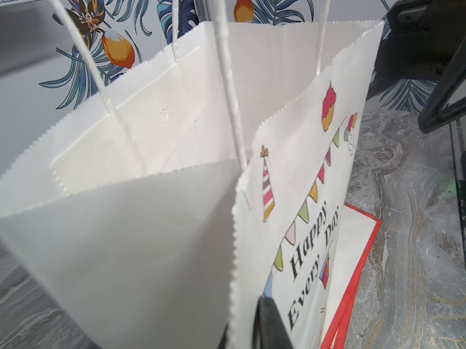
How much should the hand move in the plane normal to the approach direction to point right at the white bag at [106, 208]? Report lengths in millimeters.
52 mm to the left and 43 mm up

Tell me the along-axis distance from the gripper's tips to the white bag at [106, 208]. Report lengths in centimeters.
0.5 cm

